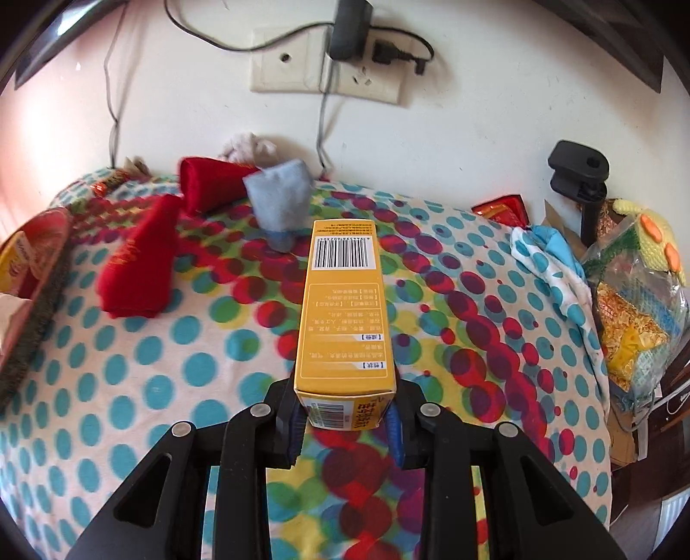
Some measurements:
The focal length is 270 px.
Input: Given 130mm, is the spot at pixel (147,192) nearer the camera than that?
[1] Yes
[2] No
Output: 2
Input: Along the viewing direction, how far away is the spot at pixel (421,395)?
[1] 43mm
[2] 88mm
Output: 2
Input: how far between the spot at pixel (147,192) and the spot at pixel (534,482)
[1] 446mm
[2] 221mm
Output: 1
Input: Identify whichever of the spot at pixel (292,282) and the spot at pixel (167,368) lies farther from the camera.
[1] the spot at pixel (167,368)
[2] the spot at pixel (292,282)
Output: 2
